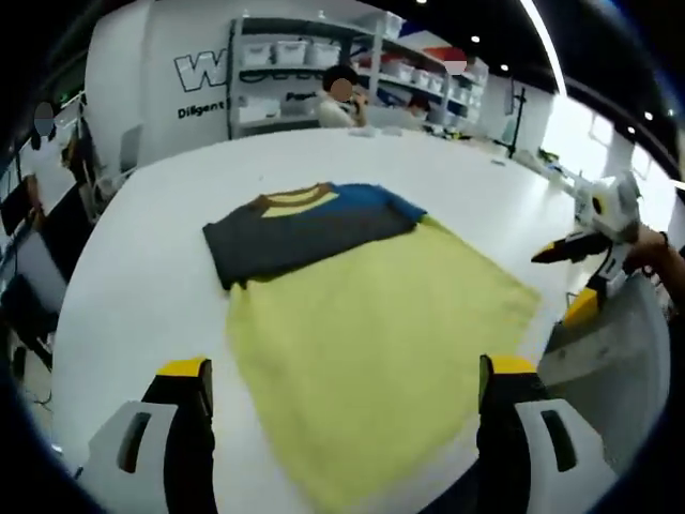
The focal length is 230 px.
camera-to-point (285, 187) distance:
43.7 centimetres.
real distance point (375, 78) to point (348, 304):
266.1 centimetres.
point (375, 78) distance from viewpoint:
193.6 centimetres.
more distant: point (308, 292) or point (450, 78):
Point (450, 78).
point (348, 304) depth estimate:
23.0 centimetres.
